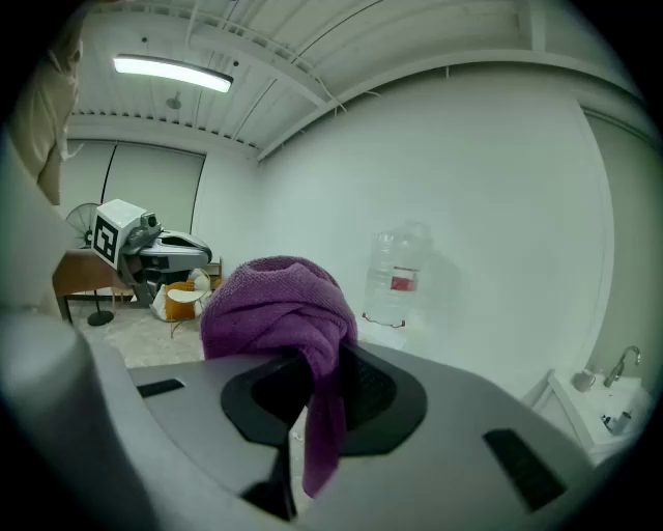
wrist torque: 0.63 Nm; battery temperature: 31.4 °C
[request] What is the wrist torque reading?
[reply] 0.63 Nm
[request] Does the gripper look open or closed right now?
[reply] Closed on the purple cloth
[request] What's nearer the camera in this picture, point x=226, y=331 or point x=455, y=305?
[reply] That would be point x=226, y=331.
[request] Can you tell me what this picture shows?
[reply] A wide-angle view from a robot's gripper in a white-walled room, with a purple cloth at the gripper, a large clear plastic bottle behind it, a sink on the right and other equipment on the left.
